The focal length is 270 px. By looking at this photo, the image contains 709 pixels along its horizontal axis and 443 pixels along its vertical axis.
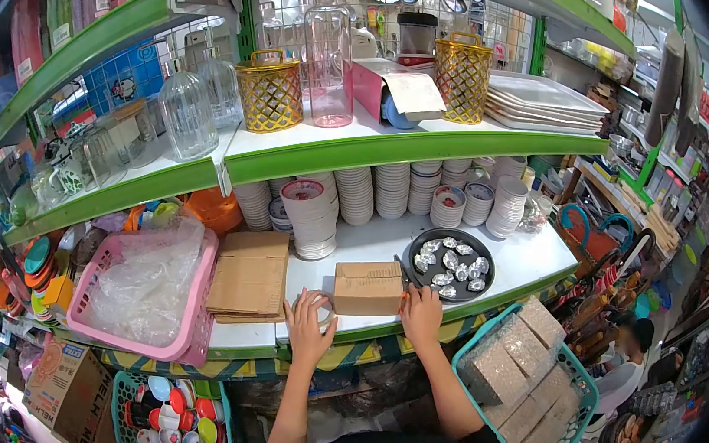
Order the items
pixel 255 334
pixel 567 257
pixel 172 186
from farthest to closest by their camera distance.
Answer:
pixel 567 257 > pixel 255 334 > pixel 172 186

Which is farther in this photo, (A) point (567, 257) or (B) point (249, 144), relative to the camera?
(A) point (567, 257)

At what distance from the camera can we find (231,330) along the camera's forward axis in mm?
488

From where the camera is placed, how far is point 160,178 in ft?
1.068

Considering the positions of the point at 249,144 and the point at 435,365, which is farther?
the point at 435,365

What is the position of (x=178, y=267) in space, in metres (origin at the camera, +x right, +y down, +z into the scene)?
(-0.373, 0.100, 0.470)

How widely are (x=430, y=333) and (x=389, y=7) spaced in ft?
8.013

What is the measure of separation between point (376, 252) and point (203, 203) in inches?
19.92

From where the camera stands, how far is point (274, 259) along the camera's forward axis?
54.8 centimetres

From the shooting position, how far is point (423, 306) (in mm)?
491

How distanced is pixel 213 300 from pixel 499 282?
0.651 m

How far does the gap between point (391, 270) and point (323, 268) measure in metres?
0.181

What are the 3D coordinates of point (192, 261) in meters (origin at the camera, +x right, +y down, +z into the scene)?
(-0.331, 0.084, 0.468)

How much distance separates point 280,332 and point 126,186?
16.23 inches

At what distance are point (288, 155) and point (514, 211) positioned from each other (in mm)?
589

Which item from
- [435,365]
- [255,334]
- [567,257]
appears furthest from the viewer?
[567,257]

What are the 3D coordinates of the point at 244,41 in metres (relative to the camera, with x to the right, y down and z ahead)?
(-0.241, -0.401, 0.454)

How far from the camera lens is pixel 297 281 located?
1.965ft

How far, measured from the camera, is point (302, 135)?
1.184 ft

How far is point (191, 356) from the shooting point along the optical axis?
0.398 m

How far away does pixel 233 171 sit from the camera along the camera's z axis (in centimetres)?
34.1

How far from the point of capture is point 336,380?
2.478 ft
